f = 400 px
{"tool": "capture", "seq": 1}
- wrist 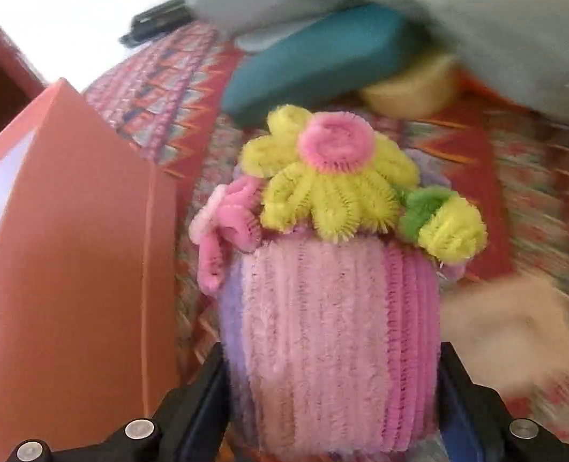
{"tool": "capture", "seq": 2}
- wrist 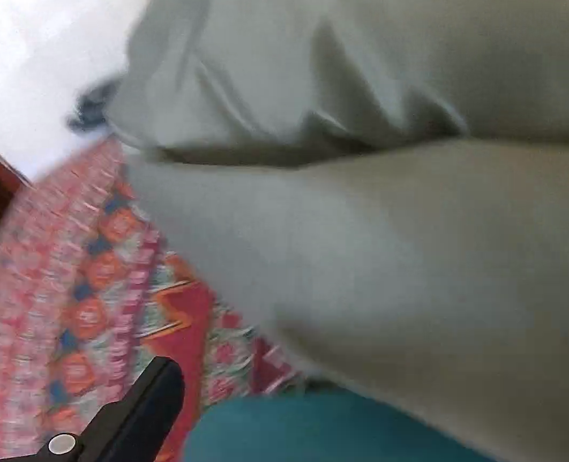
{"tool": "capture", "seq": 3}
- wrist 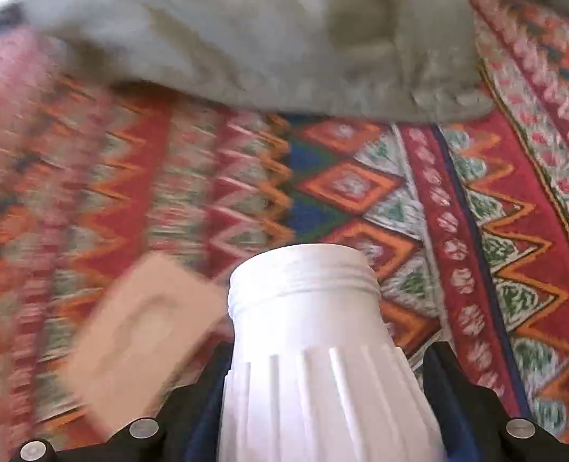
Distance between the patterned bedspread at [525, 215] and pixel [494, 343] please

0.075 metres

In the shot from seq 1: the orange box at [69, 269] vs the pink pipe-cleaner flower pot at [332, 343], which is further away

the orange box

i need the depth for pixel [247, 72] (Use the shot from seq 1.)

0.297 metres

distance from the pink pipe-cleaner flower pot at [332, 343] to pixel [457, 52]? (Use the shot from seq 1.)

0.181 metres

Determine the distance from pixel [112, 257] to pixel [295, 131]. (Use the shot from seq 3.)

0.124 metres

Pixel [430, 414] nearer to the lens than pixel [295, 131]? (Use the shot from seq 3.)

yep

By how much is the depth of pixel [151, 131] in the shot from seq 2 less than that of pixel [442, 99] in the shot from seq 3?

0.035 metres

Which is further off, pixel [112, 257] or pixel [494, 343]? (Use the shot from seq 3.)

pixel [112, 257]

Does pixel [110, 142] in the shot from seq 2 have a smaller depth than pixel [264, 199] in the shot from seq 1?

nope

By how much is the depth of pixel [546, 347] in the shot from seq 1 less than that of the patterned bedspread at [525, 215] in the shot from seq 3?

0.040 metres

